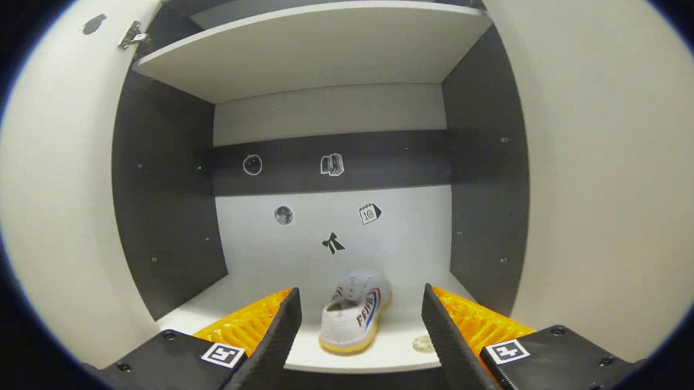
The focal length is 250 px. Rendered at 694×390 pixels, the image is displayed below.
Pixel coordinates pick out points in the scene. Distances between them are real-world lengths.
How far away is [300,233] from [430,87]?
16.49 inches

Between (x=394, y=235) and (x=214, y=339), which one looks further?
(x=394, y=235)

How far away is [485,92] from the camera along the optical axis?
0.847 feet

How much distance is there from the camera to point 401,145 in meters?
0.442

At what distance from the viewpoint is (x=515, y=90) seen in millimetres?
190

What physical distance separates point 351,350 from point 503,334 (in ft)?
0.722

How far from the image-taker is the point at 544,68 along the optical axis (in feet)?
0.435

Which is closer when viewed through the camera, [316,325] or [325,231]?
[316,325]

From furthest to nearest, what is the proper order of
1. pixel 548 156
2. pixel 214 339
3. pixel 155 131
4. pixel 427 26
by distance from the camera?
1. pixel 155 131
2. pixel 427 26
3. pixel 548 156
4. pixel 214 339

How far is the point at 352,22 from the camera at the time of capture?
228 mm

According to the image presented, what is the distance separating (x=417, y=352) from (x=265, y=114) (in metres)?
0.522

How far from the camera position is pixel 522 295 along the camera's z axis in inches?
7.50

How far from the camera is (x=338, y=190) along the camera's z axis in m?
0.454

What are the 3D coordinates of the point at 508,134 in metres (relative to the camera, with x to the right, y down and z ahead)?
(0.180, -0.076, 0.222)

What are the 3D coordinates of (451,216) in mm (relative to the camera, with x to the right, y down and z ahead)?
(201, 48, 443)

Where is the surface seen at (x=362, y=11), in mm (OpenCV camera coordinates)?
(14, -236, 205)

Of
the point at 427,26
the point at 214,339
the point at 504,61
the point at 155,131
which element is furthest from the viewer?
the point at 155,131

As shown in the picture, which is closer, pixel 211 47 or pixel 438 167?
pixel 211 47

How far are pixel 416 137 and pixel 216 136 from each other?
42.0cm

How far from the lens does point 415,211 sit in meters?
0.446

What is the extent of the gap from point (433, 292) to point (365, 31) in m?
0.328

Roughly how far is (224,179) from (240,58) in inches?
11.15

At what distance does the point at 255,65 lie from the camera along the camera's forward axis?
0.318 metres
